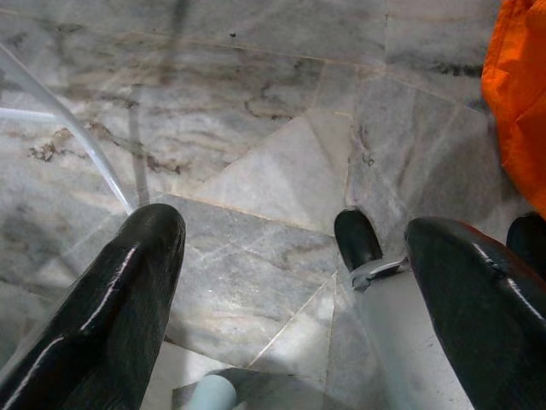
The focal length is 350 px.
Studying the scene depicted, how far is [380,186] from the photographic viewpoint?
635 mm

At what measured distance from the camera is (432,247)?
8.9 centimetres

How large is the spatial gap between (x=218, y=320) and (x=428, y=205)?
18.15 inches

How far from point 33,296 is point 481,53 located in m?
1.058

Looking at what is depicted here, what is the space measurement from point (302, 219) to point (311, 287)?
0.131 m

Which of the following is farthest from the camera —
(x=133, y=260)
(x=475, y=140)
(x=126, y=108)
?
(x=126, y=108)

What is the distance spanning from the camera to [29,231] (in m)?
0.792

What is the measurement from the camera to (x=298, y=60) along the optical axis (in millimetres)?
653

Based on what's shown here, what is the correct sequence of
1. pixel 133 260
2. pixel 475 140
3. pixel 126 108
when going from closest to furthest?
pixel 133 260 → pixel 475 140 → pixel 126 108

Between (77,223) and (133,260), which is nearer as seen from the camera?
(133,260)

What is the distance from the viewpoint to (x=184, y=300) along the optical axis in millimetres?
709

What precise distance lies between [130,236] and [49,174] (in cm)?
84.3

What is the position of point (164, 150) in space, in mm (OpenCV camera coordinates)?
(-229, -113, 705)

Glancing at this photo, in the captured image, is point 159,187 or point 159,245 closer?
point 159,245

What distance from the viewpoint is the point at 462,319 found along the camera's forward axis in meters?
0.076

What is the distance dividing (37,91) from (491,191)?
2.494 ft

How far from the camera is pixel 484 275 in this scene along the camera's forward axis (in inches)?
2.72

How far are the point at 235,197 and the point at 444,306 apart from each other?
610 mm

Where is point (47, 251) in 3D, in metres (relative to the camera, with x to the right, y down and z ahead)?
(-0.523, 0.103, 0.783)

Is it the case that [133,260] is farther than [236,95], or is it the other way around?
[236,95]

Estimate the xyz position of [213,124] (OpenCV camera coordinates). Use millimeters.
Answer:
(-124, -163, 685)

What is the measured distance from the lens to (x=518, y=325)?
0.060m

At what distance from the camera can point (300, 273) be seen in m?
0.660
